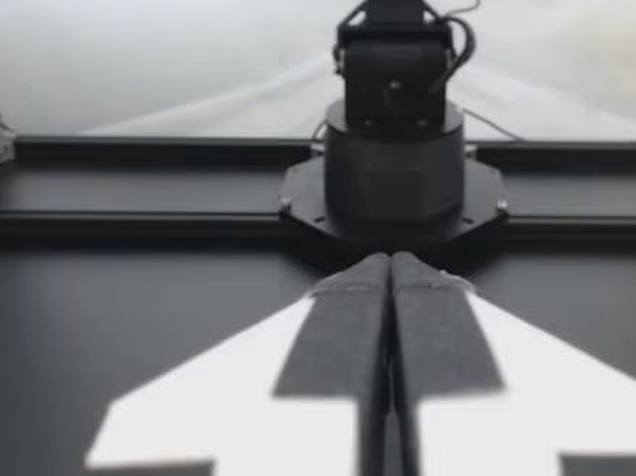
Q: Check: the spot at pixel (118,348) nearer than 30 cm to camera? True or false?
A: false
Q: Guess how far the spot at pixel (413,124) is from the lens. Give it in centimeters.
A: 72.6 cm
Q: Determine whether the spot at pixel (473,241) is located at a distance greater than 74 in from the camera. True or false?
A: false
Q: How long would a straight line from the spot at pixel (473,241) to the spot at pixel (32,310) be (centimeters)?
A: 35.0 cm
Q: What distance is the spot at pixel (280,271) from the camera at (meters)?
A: 0.749 m
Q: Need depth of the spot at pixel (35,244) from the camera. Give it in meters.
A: 0.807 m
